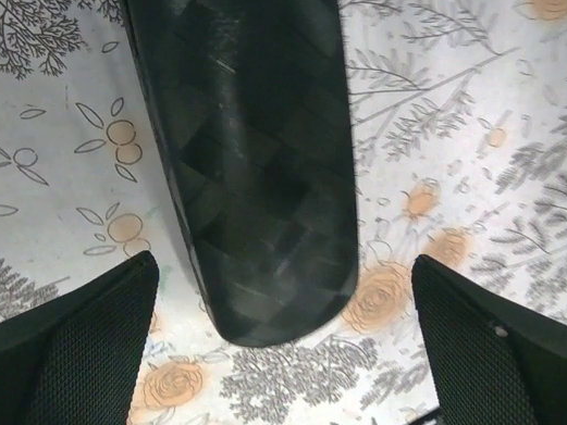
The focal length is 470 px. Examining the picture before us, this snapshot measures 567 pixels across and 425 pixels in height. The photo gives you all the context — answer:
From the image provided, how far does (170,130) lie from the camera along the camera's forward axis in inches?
5.34

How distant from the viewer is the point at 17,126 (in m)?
0.151

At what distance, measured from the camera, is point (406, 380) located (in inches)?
10.76

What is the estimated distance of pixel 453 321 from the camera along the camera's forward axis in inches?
4.46

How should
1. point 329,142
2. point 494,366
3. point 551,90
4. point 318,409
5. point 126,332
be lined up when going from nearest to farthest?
point 494,366 → point 126,332 → point 329,142 → point 551,90 → point 318,409

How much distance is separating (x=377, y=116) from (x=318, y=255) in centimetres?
6.6

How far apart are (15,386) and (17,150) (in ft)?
0.338

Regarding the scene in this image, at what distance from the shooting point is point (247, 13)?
0.124 metres

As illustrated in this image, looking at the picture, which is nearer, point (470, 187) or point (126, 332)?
point (126, 332)

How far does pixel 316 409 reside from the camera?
255mm

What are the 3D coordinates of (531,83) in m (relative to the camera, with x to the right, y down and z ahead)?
(0.117, -0.061, 0.216)

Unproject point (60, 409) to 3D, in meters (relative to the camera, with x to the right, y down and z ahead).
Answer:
(-0.042, 0.037, 0.088)

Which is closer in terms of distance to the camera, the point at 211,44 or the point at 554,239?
the point at 211,44

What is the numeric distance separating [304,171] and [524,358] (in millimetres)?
89

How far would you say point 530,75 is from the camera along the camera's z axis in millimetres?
214

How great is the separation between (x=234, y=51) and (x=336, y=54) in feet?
0.107

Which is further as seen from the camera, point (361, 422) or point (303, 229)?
point (361, 422)

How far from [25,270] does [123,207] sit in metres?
0.041

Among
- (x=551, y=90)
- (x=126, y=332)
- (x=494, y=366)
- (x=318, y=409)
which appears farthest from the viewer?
(x=318, y=409)

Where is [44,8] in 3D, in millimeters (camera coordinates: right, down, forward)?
(-72, -62, 140)

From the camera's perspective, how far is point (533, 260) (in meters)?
0.269

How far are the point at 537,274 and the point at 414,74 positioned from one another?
0.159 metres

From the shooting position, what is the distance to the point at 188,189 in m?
0.145
